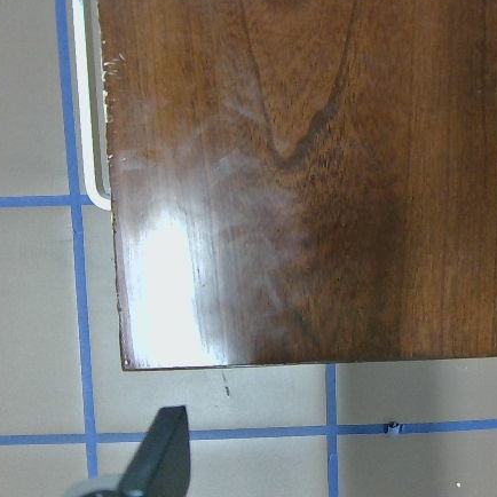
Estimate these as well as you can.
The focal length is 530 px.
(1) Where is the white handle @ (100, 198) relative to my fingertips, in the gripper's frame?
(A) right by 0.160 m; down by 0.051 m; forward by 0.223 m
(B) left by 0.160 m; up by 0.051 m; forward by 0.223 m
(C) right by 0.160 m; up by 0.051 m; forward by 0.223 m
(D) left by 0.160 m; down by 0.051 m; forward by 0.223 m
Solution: (B)
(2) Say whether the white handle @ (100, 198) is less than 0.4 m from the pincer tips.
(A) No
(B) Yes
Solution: (B)
